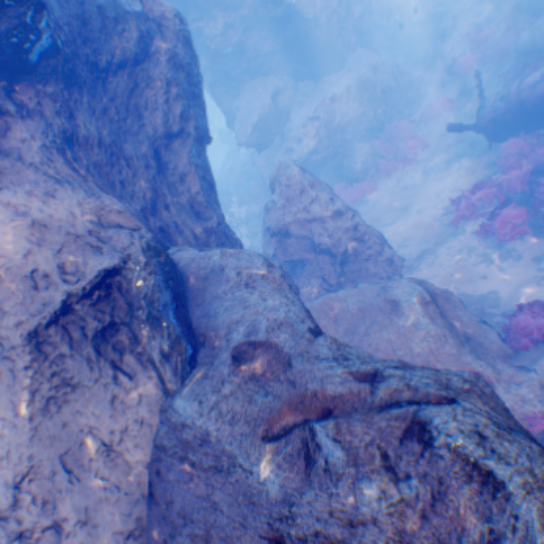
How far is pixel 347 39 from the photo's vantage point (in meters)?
22.8

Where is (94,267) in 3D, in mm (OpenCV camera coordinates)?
(-1960, -55, 5607)

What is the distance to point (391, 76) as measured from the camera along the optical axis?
22.2 m

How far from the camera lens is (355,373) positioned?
195 inches

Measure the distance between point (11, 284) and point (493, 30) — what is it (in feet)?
71.9

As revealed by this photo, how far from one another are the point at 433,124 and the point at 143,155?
1512 cm

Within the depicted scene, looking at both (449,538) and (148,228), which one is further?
(148,228)

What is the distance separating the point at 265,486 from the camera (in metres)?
4.22

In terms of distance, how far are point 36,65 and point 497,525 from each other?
7.66m

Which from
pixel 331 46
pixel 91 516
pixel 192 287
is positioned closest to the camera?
pixel 91 516

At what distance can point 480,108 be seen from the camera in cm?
1509

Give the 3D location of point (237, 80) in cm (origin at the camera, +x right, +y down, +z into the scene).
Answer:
(-151, -854, 2231)

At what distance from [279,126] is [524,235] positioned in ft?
41.4

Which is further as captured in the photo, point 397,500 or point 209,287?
point 209,287

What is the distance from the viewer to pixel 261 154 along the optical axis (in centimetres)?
2169

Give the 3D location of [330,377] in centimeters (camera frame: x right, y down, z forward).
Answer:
(57, 102, 489)

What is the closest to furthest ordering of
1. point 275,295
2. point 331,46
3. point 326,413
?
point 326,413, point 275,295, point 331,46

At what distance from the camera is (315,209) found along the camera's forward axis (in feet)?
39.5

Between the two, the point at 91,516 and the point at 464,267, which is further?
the point at 464,267

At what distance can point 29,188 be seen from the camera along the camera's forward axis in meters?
6.12

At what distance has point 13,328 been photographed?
5.33 metres

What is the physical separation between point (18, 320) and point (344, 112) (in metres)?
17.5

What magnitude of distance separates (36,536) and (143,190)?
517 cm
